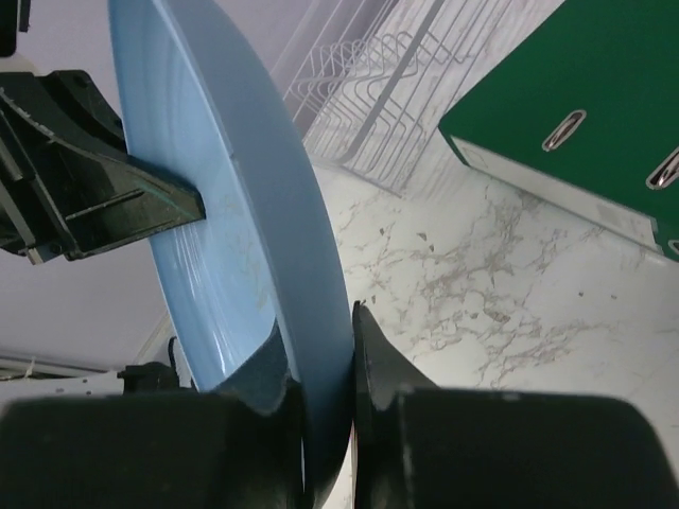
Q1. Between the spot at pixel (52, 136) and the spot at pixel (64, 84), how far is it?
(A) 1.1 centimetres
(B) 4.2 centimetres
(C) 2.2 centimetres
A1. B

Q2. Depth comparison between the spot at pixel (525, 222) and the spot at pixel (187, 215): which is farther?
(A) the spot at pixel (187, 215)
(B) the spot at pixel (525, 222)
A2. B

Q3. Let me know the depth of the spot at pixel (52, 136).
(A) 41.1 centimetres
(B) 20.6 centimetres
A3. B

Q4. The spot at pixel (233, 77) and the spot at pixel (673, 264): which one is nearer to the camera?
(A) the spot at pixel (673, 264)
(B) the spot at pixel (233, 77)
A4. B

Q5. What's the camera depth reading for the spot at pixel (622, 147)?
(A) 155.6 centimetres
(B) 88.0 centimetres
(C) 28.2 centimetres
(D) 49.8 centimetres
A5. C

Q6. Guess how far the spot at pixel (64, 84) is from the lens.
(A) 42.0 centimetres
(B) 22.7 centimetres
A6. B

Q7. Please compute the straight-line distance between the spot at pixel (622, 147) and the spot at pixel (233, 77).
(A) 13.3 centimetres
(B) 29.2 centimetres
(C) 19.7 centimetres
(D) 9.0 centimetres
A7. B

